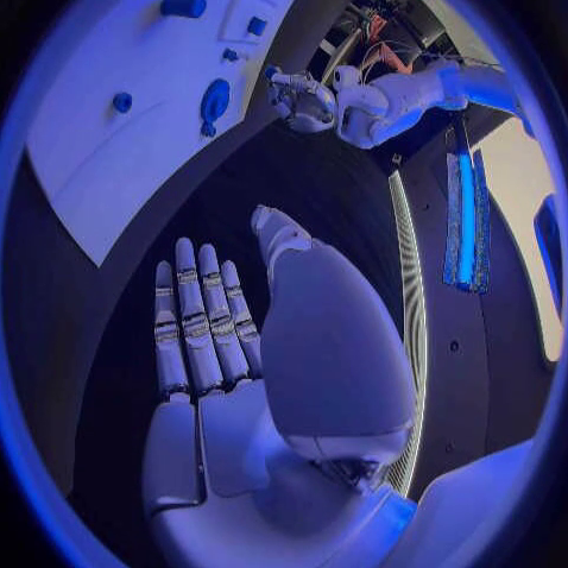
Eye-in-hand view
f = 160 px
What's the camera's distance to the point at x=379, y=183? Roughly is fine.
165 centimeters
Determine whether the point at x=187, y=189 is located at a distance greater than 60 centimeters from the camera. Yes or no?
No
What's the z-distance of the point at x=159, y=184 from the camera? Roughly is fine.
19 centimeters
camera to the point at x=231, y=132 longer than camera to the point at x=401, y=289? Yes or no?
No
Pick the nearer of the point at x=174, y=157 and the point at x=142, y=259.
The point at x=174, y=157
